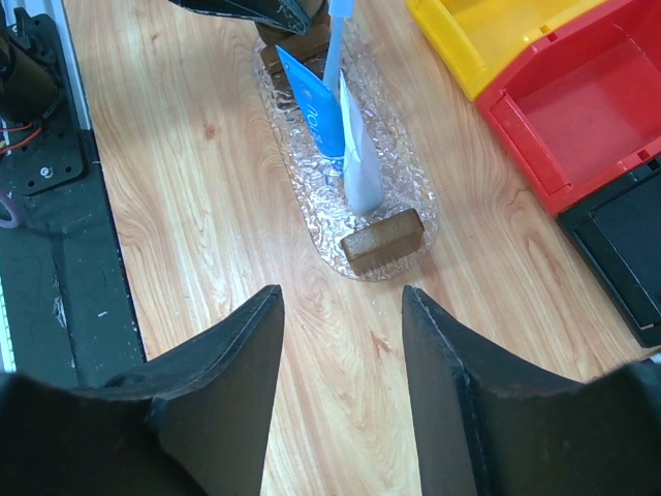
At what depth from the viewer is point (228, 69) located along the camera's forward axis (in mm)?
453

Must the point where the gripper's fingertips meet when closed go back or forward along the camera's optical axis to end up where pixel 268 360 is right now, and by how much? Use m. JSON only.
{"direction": "back", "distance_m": 0.028}

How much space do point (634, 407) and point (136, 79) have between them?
0.521 meters

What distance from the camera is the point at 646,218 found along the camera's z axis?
369 millimetres

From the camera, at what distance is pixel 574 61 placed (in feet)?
1.255

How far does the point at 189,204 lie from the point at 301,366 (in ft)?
0.611

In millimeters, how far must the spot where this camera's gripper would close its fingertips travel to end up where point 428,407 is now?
57

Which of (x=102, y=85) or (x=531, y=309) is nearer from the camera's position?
(x=531, y=309)

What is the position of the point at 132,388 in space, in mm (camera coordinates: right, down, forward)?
(-30, 22, 69)

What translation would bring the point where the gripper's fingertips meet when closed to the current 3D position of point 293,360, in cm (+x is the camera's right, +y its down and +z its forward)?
(-3.0, 8.0, 23.8)

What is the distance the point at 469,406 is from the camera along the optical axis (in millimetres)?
69

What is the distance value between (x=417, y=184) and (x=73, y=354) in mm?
350

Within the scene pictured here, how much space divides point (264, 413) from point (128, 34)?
0.493 meters

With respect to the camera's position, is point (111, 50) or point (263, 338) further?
point (111, 50)

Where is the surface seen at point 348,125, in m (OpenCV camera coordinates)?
(0.010, -0.063, 0.228)

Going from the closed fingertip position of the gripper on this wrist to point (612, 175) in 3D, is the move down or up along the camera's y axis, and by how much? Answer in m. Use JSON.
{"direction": "up", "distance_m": 0.070}

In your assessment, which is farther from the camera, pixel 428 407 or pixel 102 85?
pixel 102 85

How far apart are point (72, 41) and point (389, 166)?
37.4 cm

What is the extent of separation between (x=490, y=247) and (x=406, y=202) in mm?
83

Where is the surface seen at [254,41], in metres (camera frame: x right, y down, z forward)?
(-0.078, -0.212, 0.455)

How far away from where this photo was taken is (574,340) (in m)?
0.360

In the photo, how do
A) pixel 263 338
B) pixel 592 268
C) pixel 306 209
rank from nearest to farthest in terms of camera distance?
pixel 263 338
pixel 592 268
pixel 306 209

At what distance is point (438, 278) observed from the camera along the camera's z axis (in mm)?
385

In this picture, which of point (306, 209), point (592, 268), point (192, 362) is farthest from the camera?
point (306, 209)

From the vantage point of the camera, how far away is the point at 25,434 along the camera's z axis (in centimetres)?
3.6

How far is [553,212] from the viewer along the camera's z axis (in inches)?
13.96

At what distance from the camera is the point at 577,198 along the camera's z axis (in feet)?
1.100
